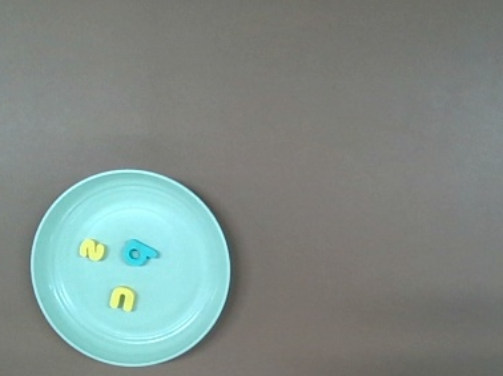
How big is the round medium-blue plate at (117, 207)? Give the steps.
Physical size ≈ 19.9 cm
Edge pixels: (31, 268), (229, 268)
Apparent size = 229 − 31 = 198 px
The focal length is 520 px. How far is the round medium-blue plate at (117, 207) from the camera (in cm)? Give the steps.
Depth = focal length × physical size ÷ apparent size = 520 × 19.9 ÷ 198 = 52.3 cm
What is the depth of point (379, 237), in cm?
53.2
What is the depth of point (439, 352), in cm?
54.8
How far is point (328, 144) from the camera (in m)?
0.520
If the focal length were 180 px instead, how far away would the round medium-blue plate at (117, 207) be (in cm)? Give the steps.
Depth = focal length × physical size ÷ apparent size = 180 × 19.9 ÷ 198 = 18.1 cm
